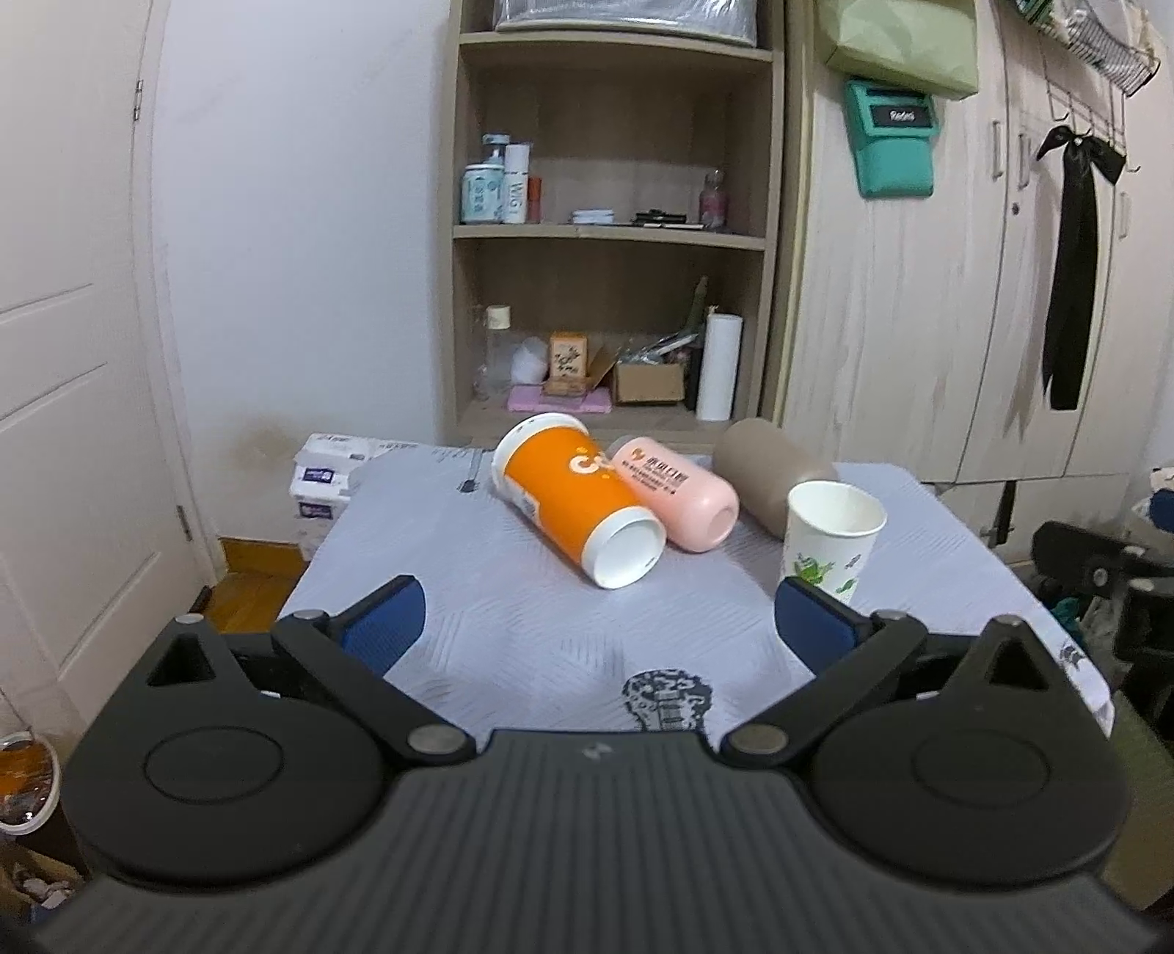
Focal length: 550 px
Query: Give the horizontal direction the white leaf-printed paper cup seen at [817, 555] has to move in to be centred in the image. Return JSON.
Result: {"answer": "left"}
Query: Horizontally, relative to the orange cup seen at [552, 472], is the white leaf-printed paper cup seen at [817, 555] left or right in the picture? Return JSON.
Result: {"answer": "right"}
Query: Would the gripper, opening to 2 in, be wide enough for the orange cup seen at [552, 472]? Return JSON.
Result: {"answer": false}
